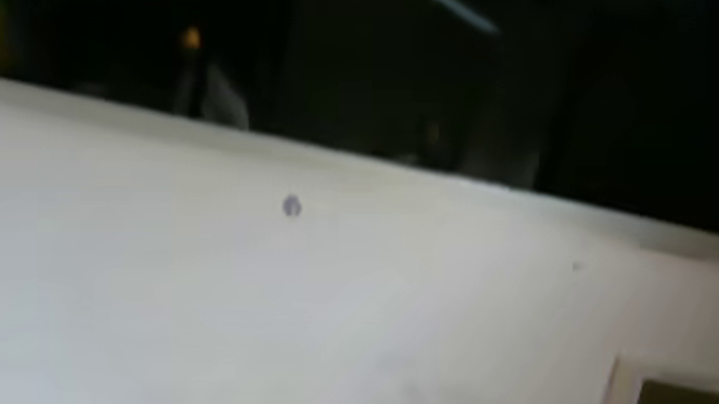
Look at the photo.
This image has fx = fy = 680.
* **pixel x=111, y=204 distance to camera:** 0.630 meters
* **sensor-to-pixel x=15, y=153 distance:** 0.617 meters
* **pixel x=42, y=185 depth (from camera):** 0.621 meters
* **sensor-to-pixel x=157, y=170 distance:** 0.634 meters
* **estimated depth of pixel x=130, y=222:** 0.632 meters
